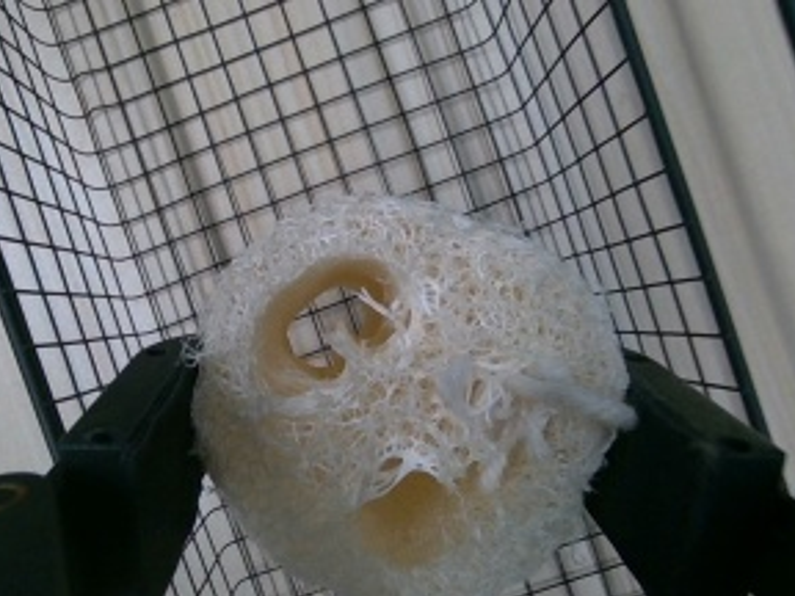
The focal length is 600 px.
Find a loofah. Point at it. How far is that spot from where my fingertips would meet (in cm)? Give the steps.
Where the fingertips would meet: at (375, 365), depth ≈ 11.2 cm
Loofah: at (404, 456), depth ≈ 7.1 cm
Forward = object depth − fingertip depth = 7.1 − 11.2 = -4.1 cm
Right of the fingertips ≈ 0.0 cm
Down from the fingertips ≈ 0.8 cm
Straight-line distance = √(forward² + right² + down²) = √((-4.1)² + 0.0² + 0.8²) = 4.2 cm
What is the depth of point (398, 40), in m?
0.20
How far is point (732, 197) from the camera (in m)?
0.20
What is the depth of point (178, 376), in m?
0.08
